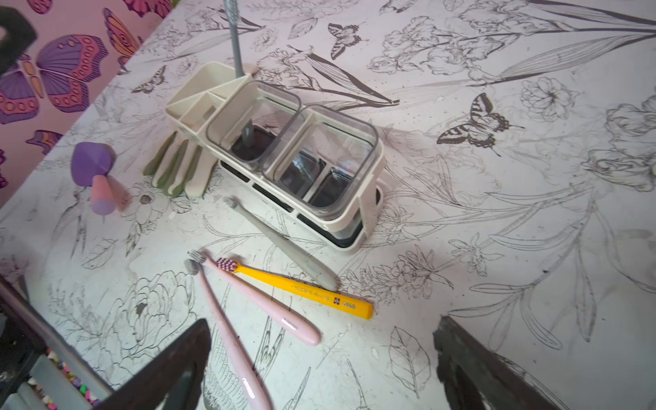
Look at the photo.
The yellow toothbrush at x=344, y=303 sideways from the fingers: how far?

Right 0.021 metres

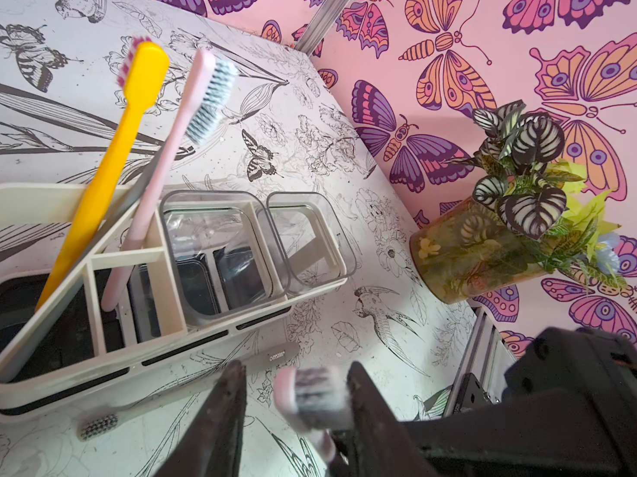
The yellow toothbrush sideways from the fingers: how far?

Left 0.060 metres

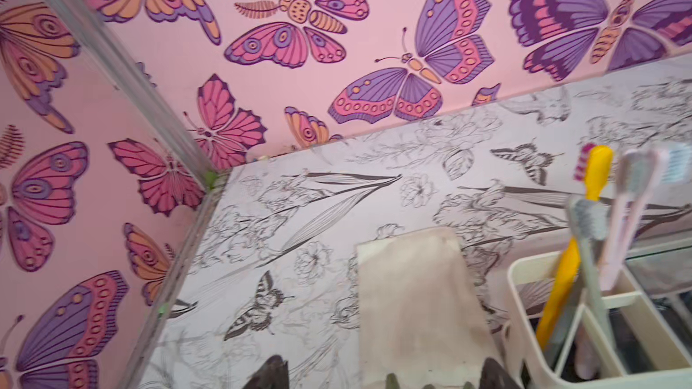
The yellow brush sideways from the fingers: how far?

Right 0.118 metres

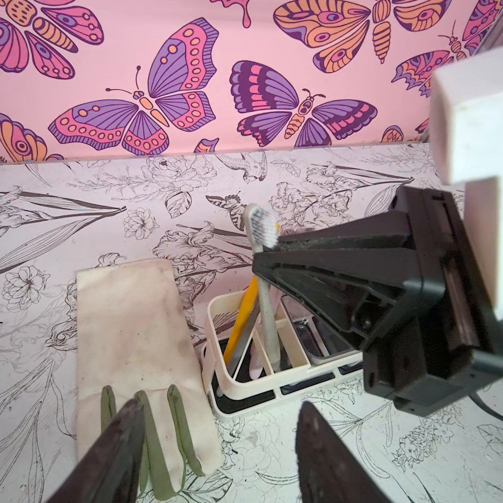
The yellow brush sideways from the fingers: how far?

Right 0.028 metres

